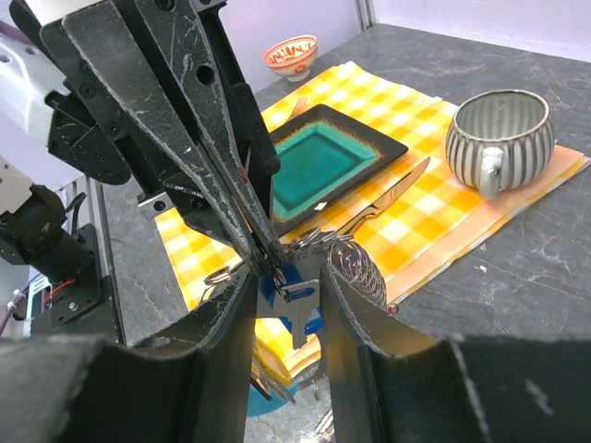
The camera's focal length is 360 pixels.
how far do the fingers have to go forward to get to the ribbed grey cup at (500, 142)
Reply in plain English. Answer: Estimated 189 mm.
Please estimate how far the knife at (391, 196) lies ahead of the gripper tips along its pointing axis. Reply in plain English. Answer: Looks like 221 mm.
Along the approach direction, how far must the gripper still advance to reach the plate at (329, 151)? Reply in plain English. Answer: Around 331 mm to go.
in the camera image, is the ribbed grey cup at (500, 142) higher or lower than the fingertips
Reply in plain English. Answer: In the camera image, the ribbed grey cup at (500, 142) appears higher than the fingertips.
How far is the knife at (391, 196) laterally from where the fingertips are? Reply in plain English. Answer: 119 mm right or so.
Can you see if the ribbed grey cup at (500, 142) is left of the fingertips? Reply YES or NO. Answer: NO
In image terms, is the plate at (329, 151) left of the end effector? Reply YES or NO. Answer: NO
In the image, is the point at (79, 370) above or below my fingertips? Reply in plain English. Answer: The point at (79, 370) appears below the fingertips in the image.
